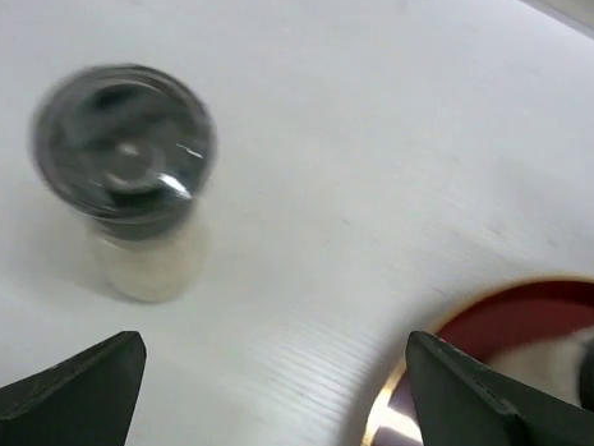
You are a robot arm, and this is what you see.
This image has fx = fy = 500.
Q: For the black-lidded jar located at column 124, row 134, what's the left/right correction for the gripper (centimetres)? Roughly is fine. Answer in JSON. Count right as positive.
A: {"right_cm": -5}
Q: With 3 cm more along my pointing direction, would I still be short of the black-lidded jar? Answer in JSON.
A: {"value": true}
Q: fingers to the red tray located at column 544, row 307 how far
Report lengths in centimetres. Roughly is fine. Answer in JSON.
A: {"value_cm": 26}
